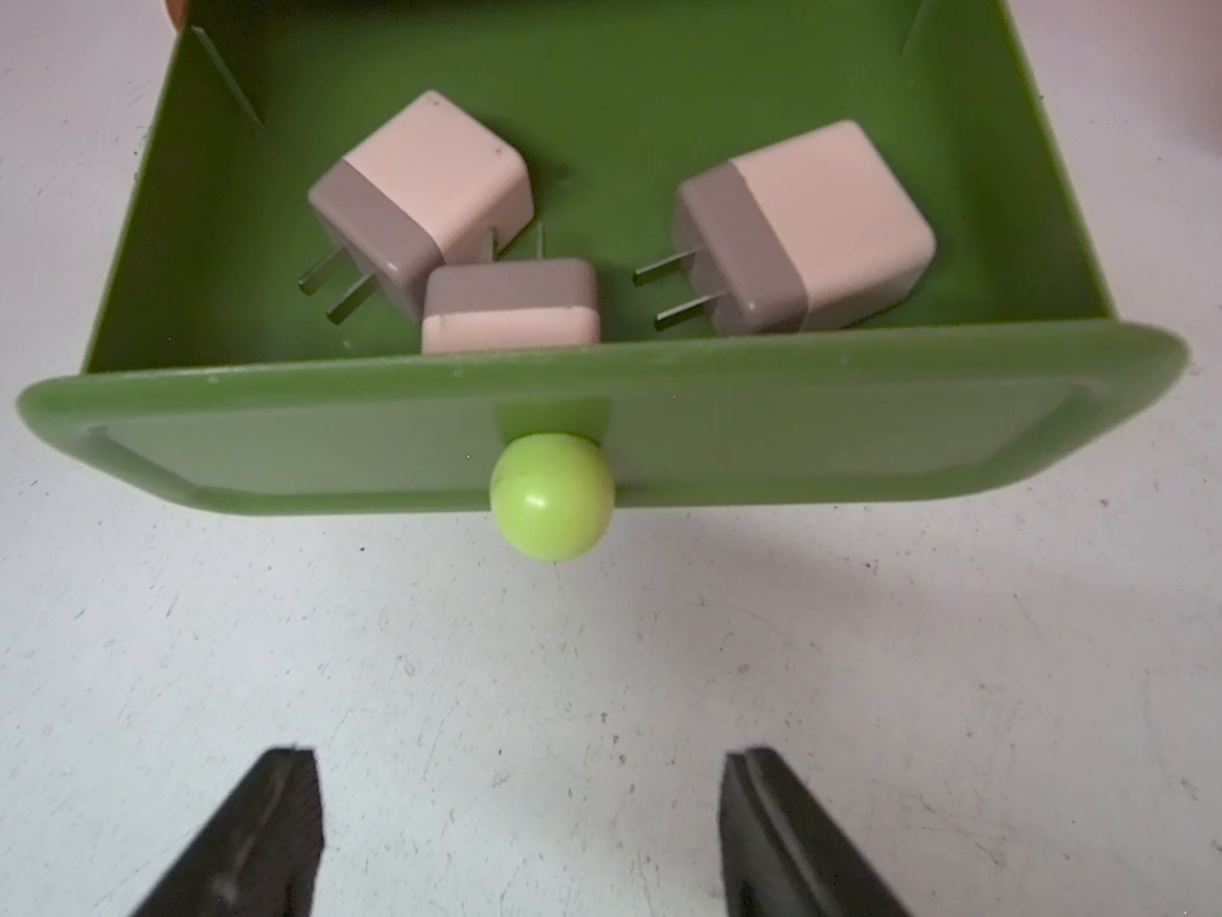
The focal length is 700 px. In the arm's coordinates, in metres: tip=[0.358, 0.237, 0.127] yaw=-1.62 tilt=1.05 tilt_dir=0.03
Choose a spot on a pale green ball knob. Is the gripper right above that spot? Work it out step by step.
Pale green ball knob: at (547, 482)
Going straight down, the gripper lands at: (592, 840)
Error right in the picture ≈ 0.001 m
Error up in the picture ≈ 0.045 m
Picture right, in the arm's axes = (cos(yaw), sin(yaw)) = (cos(-1.62), sin(-1.62)) = (-0.049, -0.999)
Picture up, in the arm's axes = (-sin(yaw), cos(yaw)) = (0.999, -0.049)
Move = error right * picture right + error up * picture up = 0.001 * (-0.049, -0.999) + 0.045 * (0.999, -0.049) = (0.045, -0.003) m
New position = tip + move = (0.358, 0.237) + (0.045, -0.003) = (0.403, 0.234) m
Distance to move = sqrt(0.045^2 + (-0.003)^2) = 0.045 m
Lined up (within 0.02 m)? 0.045 >= 0.02, so no
